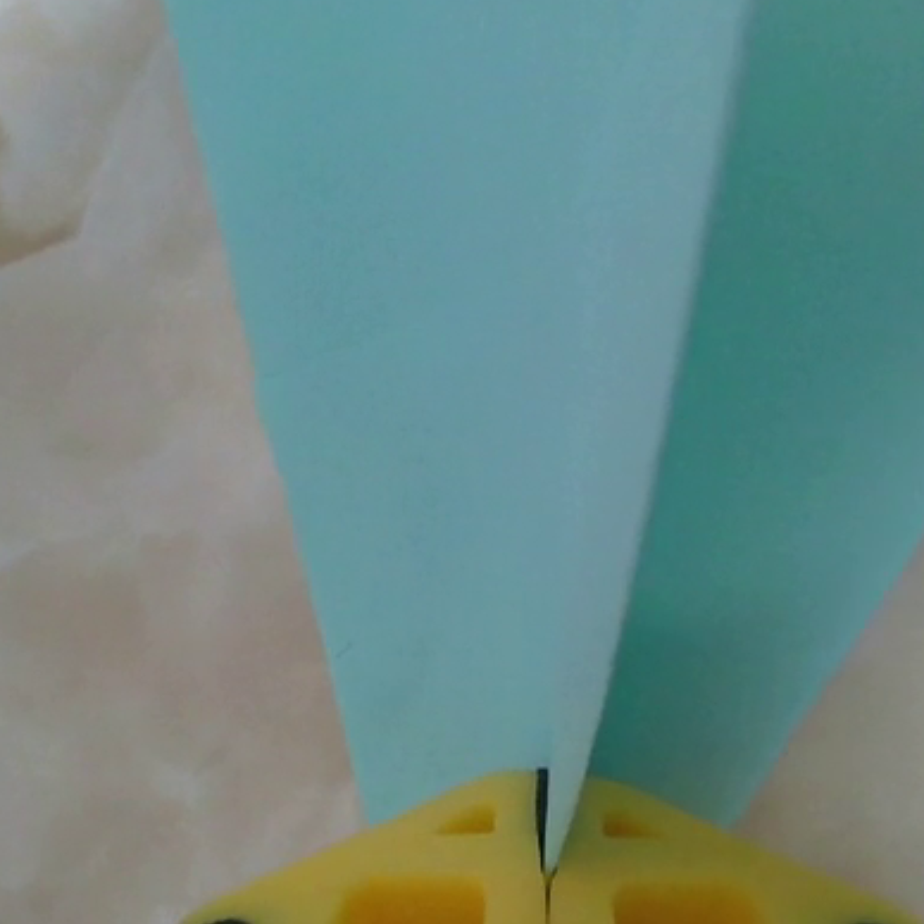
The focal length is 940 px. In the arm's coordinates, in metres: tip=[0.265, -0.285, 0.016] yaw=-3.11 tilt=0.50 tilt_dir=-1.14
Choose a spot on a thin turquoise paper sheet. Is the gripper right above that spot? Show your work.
Thin turquoise paper sheet: at (467, 108)
Where the gripper would land: (562, 808)
Error right in the image ≈ -0.011 m
Error up in the image ≈ 0.075 m
Image right, in the arm's axes = (cos(yaw), sin(yaw)) = (cos(-3.11), sin(-3.11)) = (-1.000, -0.032)
Image up, in the arm's axes = (-sin(yaw), cos(yaw)) = (0.032, -1.000)
Move = error right × image right + error up × image up = -0.011 × (-1.000, -0.032) + 0.075 × (0.032, -1.000) = (0.013, -0.075) m
Target = tip + move = (0.265, -0.285) + (0.013, -0.075) = (0.278, -0.360) m
Distance to move = √(0.013² + (-0.075)²) = 0.076 m
Lined up (within 0.02 m)? 0.076 ≥ 0.02, so no
